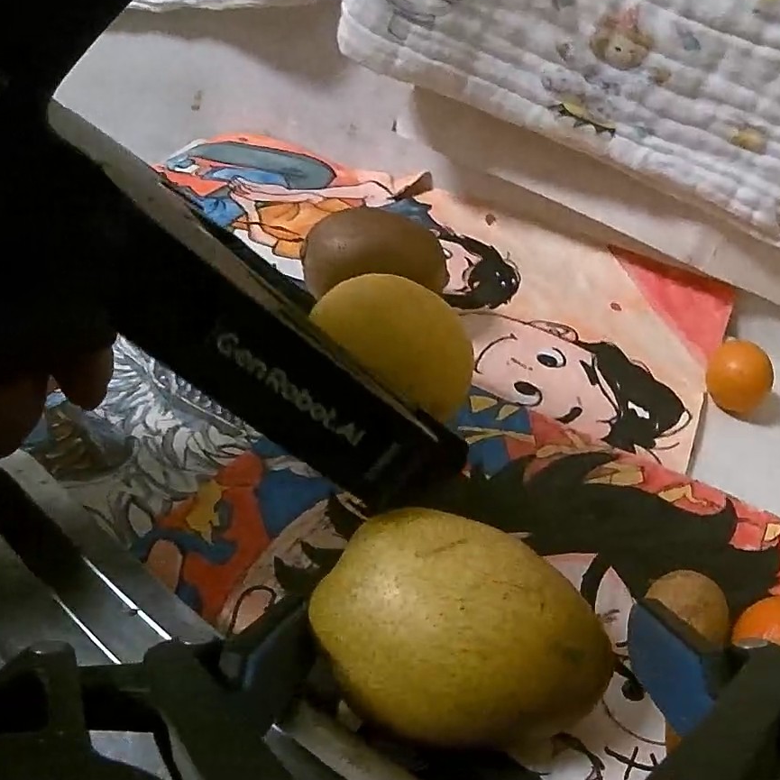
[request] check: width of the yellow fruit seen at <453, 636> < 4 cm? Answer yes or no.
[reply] No.
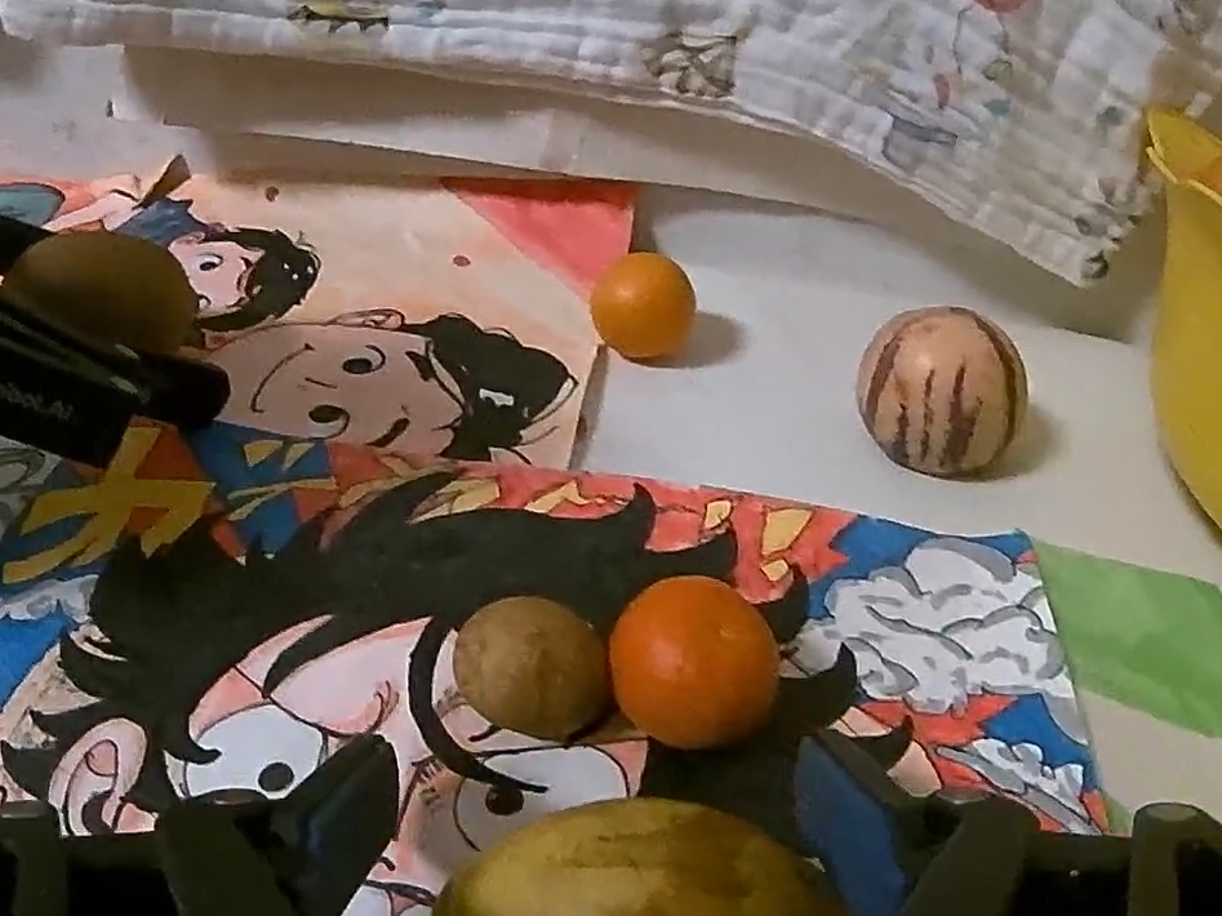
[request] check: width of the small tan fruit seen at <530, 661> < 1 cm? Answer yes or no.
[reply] No.
